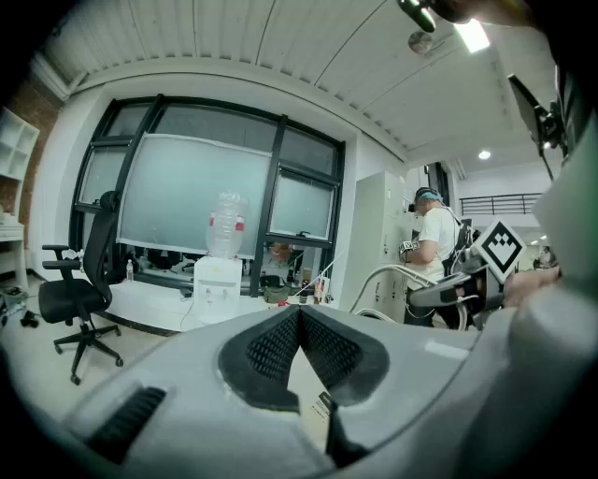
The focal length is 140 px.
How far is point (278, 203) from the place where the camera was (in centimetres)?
160.0

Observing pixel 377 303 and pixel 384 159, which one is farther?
pixel 384 159

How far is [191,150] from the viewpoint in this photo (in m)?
1.175

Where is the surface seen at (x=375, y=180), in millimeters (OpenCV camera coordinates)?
(791, -594, 1318)

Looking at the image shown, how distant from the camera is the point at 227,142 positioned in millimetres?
1342

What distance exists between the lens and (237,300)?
0.868 m

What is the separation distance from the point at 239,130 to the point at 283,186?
0.905 meters

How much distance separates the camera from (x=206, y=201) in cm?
128.9

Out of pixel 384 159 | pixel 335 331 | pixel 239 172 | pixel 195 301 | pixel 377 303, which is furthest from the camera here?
pixel 384 159

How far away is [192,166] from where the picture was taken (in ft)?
3.952

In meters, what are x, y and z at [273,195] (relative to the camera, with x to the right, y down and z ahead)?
(-0.297, -0.467, 1.526)

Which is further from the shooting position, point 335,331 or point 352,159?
point 352,159

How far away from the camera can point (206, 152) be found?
49.07 inches

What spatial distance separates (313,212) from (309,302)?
1.100 m

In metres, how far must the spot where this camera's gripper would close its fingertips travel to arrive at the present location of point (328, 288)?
1.791

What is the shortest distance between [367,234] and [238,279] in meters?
1.234

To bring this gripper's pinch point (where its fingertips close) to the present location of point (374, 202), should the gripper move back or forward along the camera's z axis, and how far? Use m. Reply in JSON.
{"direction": "forward", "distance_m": 1.204}

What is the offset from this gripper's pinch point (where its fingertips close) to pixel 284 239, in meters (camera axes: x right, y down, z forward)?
(-0.181, -0.016, 1.477)

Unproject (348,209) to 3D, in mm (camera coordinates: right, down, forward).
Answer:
(601, -344, 1684)

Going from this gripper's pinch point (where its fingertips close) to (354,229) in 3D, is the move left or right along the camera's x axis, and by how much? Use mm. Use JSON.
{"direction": "right", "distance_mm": 614}

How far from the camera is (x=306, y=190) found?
1737mm

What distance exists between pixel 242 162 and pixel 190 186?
626mm

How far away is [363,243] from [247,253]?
125.4 cm

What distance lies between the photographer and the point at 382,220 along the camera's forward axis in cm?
120.2

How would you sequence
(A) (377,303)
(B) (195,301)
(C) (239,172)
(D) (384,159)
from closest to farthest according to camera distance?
(B) (195,301) → (A) (377,303) → (C) (239,172) → (D) (384,159)

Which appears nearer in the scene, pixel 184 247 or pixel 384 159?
pixel 184 247

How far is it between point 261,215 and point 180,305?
3.856ft
